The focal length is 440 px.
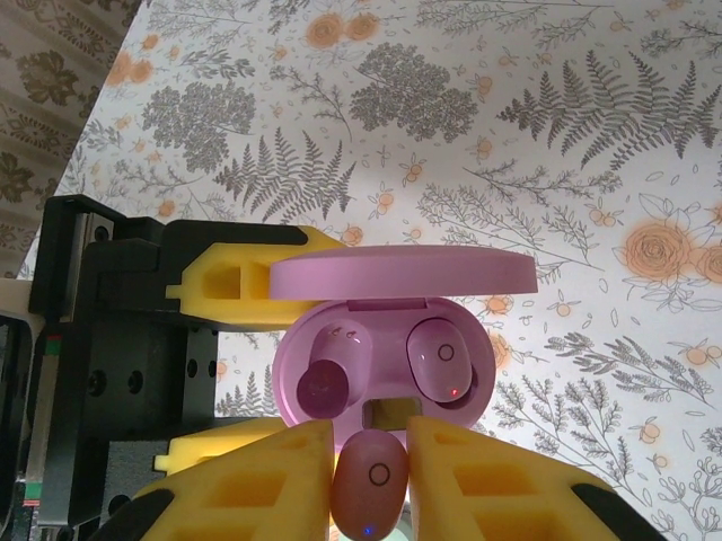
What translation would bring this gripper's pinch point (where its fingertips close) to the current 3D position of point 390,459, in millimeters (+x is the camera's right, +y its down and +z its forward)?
(4, 1, -9)

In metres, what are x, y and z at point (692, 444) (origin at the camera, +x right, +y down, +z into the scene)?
(0.222, 0.118, 0.294)

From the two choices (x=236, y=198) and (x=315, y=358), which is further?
(x=236, y=198)

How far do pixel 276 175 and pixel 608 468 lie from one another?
37.4cm

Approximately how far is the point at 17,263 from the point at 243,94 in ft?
1.373

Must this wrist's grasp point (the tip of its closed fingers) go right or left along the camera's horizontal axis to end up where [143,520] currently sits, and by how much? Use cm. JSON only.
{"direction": "left", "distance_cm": 3.0}

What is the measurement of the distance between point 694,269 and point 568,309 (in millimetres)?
89

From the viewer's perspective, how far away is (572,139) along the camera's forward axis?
0.353 m

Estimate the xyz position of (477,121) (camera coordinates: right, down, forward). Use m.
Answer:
(0.099, -0.130, 0.382)

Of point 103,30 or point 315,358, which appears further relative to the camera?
point 103,30

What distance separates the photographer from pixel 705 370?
299 millimetres

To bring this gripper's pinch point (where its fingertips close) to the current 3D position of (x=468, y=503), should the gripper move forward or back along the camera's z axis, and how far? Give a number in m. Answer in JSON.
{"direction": "back", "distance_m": 0.034}

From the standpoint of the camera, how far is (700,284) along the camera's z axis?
1.011ft

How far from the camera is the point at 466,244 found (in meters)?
0.367

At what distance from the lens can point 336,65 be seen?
0.439 m

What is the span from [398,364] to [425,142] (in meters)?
0.317

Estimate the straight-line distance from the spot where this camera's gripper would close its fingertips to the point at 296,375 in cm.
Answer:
2.6

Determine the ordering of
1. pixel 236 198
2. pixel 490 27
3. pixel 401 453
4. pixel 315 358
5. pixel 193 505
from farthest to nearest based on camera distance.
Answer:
pixel 236 198 > pixel 490 27 > pixel 315 358 > pixel 401 453 > pixel 193 505

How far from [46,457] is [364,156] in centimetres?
35.5

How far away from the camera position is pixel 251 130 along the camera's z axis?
0.460m

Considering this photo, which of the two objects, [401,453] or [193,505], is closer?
[193,505]

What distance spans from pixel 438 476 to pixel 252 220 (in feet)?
1.319

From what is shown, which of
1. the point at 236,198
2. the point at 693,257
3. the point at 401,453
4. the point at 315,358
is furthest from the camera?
the point at 236,198

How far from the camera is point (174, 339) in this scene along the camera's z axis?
14.0 centimetres

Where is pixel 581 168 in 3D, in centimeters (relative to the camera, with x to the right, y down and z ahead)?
(17.2, -8.1, 34.7)

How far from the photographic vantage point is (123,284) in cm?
10.7

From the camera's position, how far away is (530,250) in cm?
34.9
